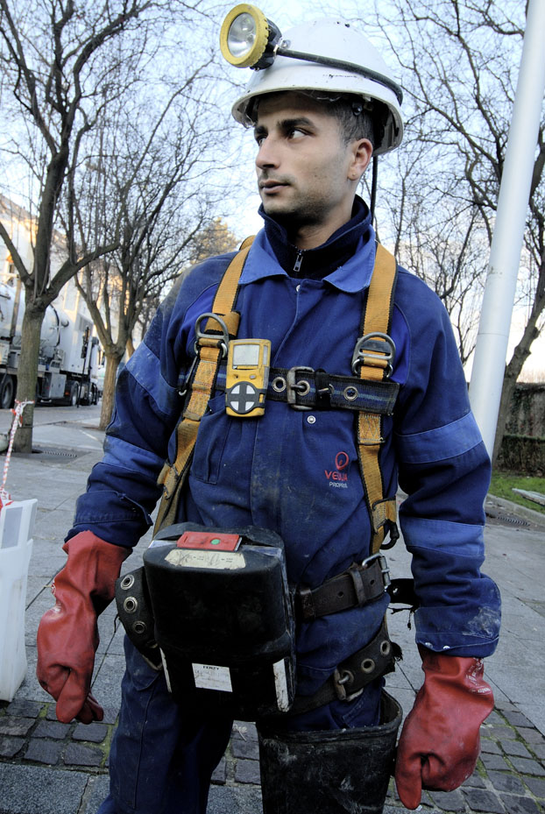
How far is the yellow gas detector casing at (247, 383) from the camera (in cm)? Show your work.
Endpoints: (249, 339), (245, 418)
Physical span ≈ 17.3 cm
Span in the image = √((249 − 245)² + (418 − 339)²) = 79 px
Focal length ≈ 660 px
Depth = focal length × physical span / span in the image = 660 × 17.3 / 79 = 144.5 cm
